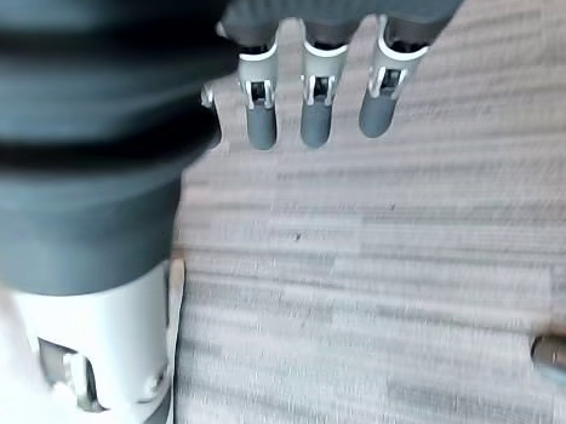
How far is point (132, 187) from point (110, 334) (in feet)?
0.165

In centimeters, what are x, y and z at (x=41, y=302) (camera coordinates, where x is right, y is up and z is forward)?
(-5.0, -1.9, 7.4)

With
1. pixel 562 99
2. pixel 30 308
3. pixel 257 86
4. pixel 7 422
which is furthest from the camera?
pixel 562 99

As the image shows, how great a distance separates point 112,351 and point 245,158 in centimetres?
76.2

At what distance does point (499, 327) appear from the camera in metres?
0.602

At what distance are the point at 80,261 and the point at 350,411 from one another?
681 millimetres

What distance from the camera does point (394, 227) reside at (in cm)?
68.5

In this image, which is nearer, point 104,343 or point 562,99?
point 104,343

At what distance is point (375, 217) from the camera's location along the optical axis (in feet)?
2.298

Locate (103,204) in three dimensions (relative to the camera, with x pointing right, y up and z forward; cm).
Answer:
(-2.9, 0.1, 5.9)

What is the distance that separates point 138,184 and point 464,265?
2.160ft

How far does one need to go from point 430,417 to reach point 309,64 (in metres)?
0.628

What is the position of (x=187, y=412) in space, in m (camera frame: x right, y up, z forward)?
(-0.195, -0.410, 0.755)

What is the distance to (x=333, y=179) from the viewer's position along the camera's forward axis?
0.747m

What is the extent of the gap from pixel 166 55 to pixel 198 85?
1.8 centimetres

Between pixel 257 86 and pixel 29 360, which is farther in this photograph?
pixel 29 360

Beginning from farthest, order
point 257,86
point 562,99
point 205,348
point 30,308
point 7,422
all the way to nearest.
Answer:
point 205,348 > point 562,99 > point 7,422 > point 257,86 > point 30,308

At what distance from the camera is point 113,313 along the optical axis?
8.5 centimetres

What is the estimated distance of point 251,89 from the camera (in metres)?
0.146

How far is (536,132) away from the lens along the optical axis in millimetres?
637

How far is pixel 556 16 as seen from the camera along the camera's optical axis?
25.98 inches

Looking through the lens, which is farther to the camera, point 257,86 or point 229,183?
point 229,183

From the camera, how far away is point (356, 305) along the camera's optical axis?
68.0 cm
